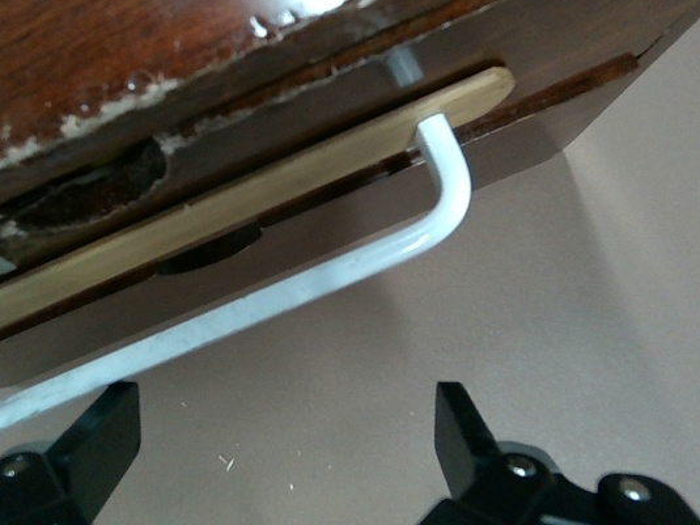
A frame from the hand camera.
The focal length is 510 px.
Tell me the gap between the fingertips and the handle at pixel column 289, row 304. [meters] Format: JSON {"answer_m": 0.054}
